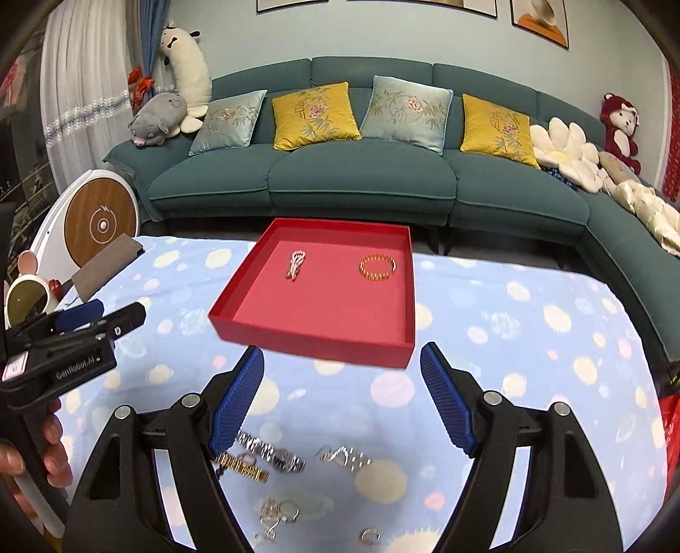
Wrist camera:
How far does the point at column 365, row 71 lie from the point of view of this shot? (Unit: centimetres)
Its depth is about 113.3 centimetres.
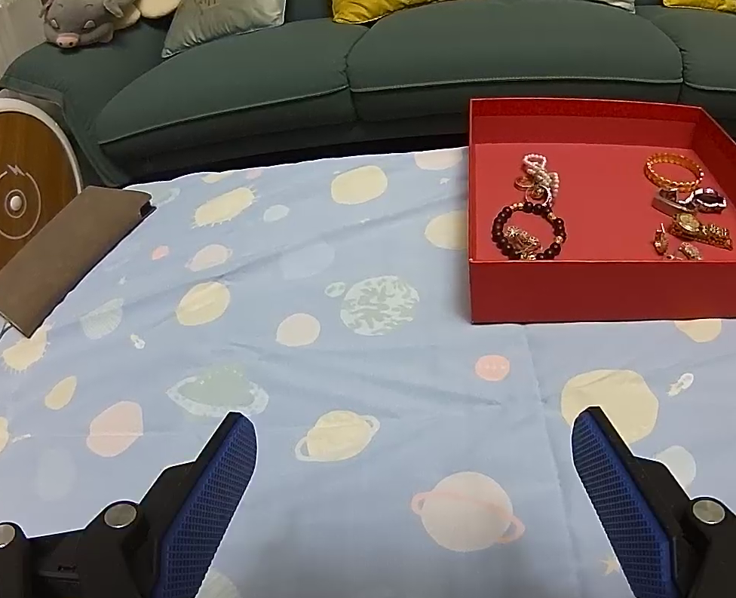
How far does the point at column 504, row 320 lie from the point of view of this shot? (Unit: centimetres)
Its depth is about 26.8 centimetres.
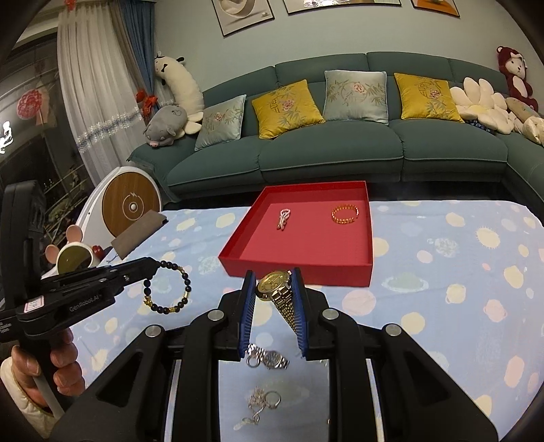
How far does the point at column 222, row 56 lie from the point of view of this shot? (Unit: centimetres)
Its depth is about 139.4 centimetres.
